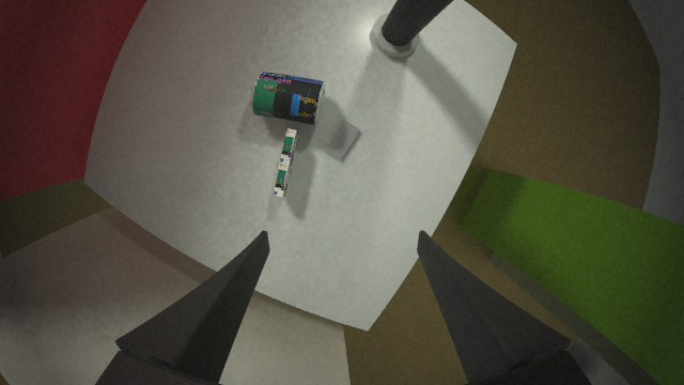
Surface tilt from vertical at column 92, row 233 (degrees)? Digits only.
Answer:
0
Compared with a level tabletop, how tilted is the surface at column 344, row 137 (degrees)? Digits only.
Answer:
0
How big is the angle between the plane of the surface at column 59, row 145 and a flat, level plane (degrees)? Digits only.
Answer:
90
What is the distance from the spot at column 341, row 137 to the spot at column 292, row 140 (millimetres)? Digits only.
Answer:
93
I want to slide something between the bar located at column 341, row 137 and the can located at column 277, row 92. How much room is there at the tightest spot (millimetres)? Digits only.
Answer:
39
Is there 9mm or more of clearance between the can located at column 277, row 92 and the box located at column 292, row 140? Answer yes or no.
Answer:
Yes
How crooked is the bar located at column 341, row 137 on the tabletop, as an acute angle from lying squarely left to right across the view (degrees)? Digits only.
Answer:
56
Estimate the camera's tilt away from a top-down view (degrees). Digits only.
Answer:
13
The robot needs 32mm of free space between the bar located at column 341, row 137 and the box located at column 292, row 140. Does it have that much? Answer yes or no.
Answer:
Yes
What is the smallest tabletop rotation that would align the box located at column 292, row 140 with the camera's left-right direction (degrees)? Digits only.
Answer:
76
